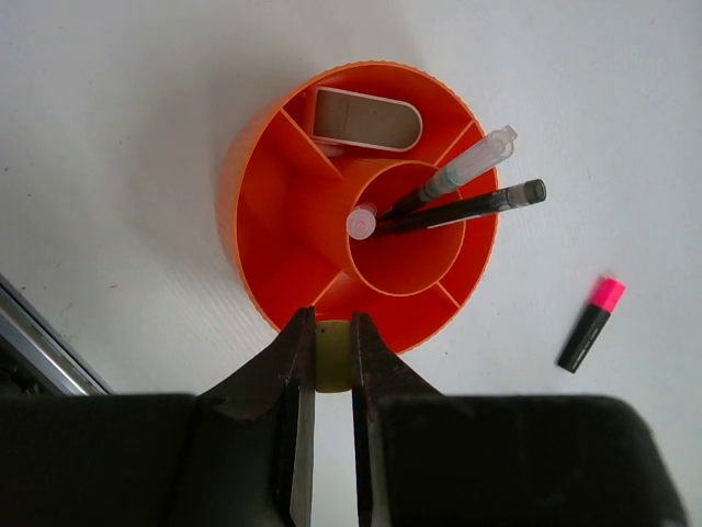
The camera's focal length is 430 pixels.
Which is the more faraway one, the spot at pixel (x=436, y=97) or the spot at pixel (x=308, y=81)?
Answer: The spot at pixel (x=436, y=97).
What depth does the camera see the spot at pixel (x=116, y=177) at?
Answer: Around 239 mm.
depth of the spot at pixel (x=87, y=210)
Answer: Around 237 mm.
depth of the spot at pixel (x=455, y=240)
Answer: Around 205 mm.
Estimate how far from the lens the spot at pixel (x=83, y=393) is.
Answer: Around 255 mm.
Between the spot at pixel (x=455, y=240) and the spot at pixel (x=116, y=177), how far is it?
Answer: Around 189 mm.
